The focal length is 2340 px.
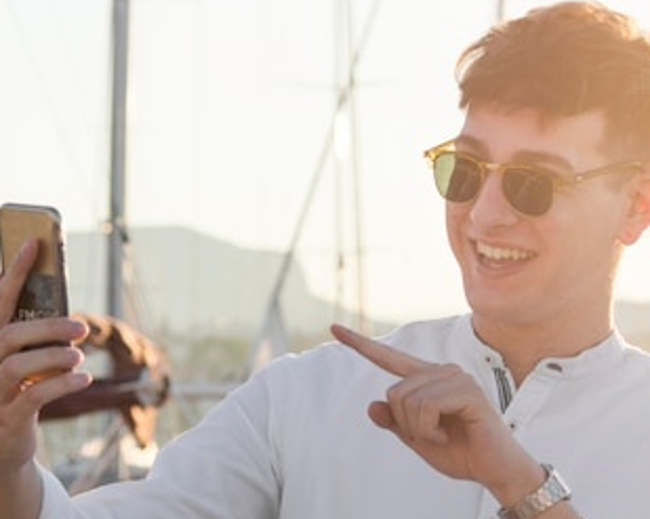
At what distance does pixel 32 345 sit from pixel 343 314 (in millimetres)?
25063

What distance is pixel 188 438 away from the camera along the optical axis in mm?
2935

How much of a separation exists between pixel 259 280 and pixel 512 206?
26026 millimetres

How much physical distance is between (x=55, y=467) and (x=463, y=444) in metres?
19.0

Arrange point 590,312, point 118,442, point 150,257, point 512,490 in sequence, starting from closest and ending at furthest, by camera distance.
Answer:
point 512,490, point 590,312, point 118,442, point 150,257

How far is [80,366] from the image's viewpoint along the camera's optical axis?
2.60m

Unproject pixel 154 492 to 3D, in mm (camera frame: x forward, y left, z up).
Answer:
(2907, 211, -289)

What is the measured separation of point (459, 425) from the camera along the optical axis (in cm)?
247

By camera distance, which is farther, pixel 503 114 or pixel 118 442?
pixel 118 442

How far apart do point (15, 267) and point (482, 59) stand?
642 millimetres

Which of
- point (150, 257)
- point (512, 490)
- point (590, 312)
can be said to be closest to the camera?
point (512, 490)

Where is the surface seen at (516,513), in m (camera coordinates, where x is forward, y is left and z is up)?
(2.45, -0.20, -0.27)

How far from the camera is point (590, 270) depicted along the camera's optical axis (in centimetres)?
291

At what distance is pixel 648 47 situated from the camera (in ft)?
9.39

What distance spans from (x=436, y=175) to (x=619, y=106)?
0.24m

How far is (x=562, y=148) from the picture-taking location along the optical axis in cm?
283

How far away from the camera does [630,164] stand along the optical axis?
2884 millimetres

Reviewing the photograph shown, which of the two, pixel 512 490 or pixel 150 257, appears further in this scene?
pixel 150 257

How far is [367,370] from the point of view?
2928 mm

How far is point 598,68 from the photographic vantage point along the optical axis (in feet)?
9.22

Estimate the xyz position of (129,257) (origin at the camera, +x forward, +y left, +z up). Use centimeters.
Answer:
(1633, 136, 1)

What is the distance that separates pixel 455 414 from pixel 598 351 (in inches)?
19.3

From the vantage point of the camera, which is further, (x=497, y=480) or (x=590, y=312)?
(x=590, y=312)
